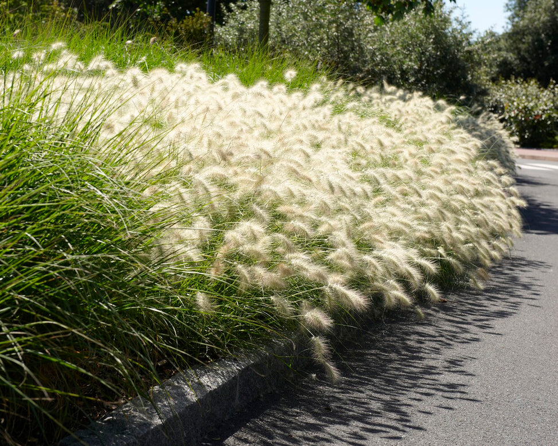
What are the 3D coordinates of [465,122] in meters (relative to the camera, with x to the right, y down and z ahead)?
(2.72, -1.46, 9.43)

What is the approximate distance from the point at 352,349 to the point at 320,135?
5.92 feet

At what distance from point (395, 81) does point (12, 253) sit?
1174 cm

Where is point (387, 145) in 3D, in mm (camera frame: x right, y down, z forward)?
(871, -620, 5215)

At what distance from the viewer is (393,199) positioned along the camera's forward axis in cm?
470

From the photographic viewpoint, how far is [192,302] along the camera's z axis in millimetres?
2812

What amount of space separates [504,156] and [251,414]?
809 cm

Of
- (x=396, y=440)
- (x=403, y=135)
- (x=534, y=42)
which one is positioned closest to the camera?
(x=396, y=440)

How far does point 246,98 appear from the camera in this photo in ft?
17.4

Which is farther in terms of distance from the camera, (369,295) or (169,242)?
(369,295)

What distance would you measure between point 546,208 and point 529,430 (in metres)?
7.49

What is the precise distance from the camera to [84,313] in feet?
7.82

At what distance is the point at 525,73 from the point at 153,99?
32.7 metres

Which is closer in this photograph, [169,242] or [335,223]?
[169,242]

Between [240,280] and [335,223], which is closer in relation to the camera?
[240,280]

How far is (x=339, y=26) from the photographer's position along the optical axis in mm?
12109

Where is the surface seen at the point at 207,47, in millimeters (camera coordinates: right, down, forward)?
(-985, -2407, 8914)

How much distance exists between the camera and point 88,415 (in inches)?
86.1

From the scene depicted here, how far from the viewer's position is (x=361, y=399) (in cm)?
311

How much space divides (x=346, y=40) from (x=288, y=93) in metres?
5.52

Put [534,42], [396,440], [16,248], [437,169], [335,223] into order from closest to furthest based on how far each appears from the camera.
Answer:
[16,248], [396,440], [335,223], [437,169], [534,42]

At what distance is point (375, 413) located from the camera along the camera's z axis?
298 cm

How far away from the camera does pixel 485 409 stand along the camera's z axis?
10.1 ft
